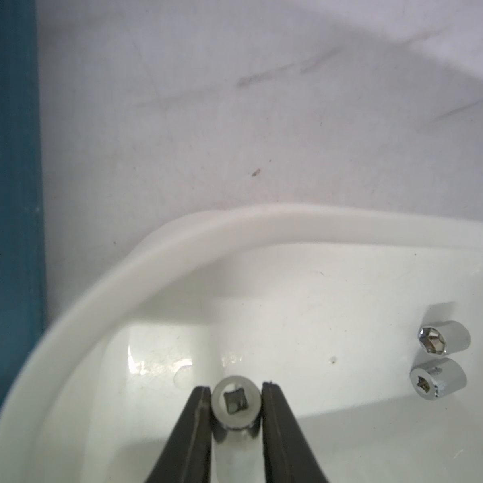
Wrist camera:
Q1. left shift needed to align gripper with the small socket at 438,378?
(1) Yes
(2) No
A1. (2) No

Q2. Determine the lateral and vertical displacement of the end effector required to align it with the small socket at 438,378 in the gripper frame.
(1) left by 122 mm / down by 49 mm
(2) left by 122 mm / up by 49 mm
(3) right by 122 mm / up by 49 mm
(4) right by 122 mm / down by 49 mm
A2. (4) right by 122 mm / down by 49 mm

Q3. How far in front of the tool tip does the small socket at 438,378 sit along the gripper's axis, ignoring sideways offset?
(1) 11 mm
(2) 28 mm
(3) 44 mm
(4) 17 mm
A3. (3) 44 mm

